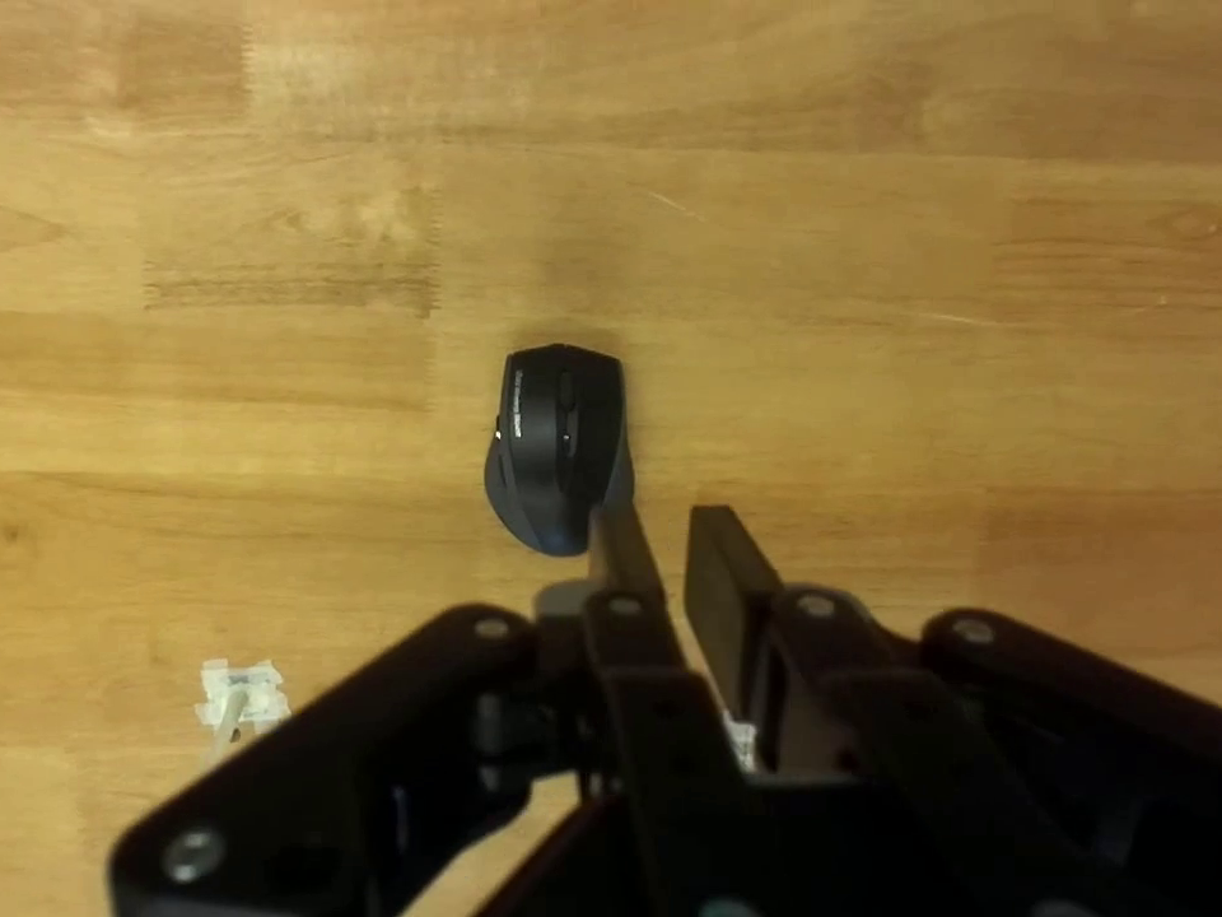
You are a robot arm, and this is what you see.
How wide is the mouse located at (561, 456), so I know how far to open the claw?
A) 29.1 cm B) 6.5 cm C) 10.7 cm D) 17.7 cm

B

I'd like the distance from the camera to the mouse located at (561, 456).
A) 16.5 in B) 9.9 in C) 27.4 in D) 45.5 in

A

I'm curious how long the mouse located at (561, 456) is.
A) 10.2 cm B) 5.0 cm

A

